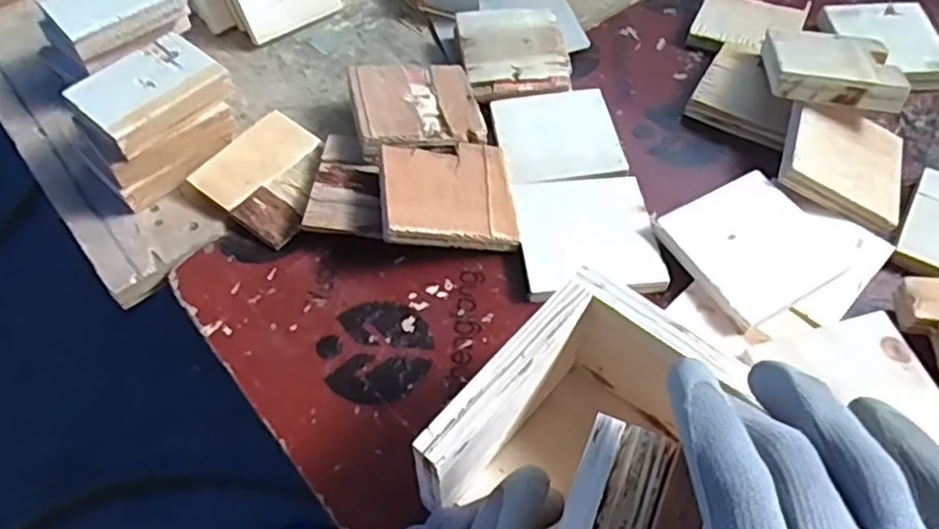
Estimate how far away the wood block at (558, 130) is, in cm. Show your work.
Endpoints: (498, 144), (615, 130)
True span ≈ 9.1 cm
Apparent span = sqrt((615 - 498)^2 + (144 - 130)^2) = 118 px
Focal length ≈ 670 px
Depth = focal length * true span / apparent span = 670 * 9.1 / 118 = 51.7 cm
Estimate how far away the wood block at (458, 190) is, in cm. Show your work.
Endpoints: (380, 196), (512, 196)
True span ≈ 9.0 cm
Apparent span = 512 - 380 = 132 px
Depth = focal length * true span / apparent span = 670 * 9.0 / 132 = 45.7 cm
